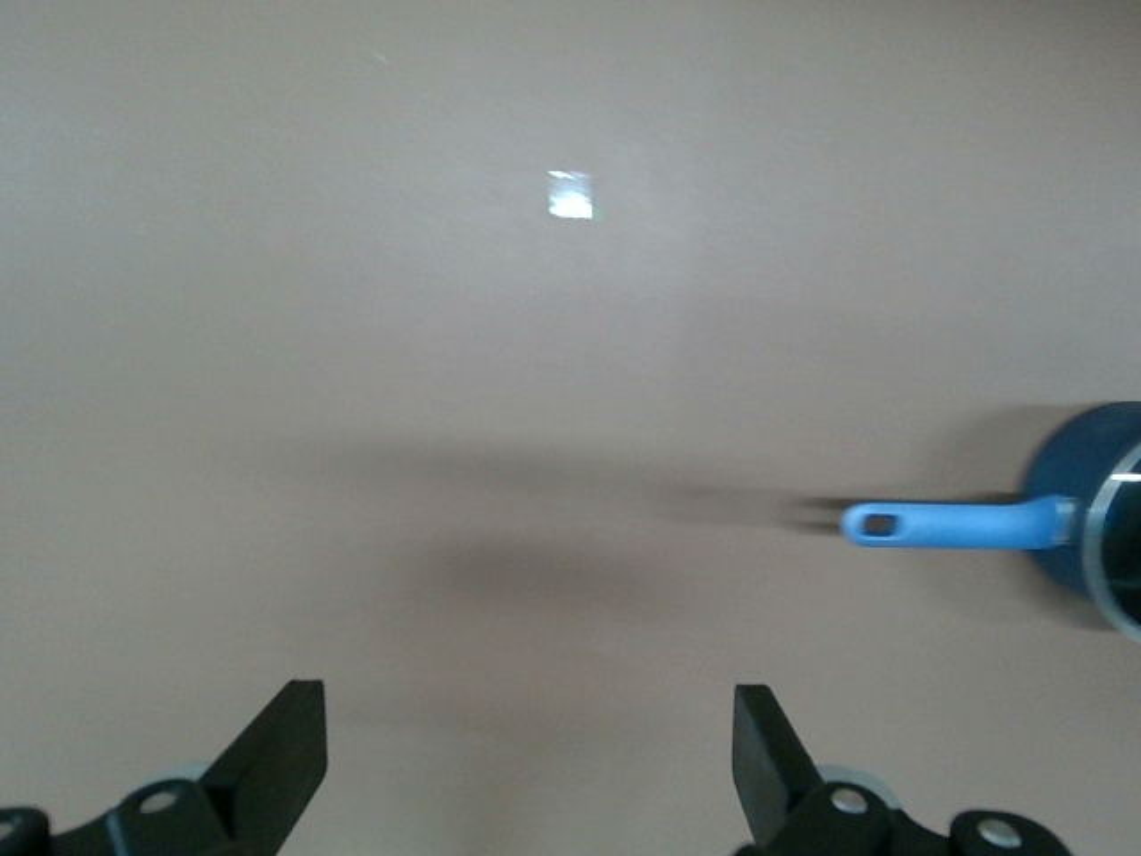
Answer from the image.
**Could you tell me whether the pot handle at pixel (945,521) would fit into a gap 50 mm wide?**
yes

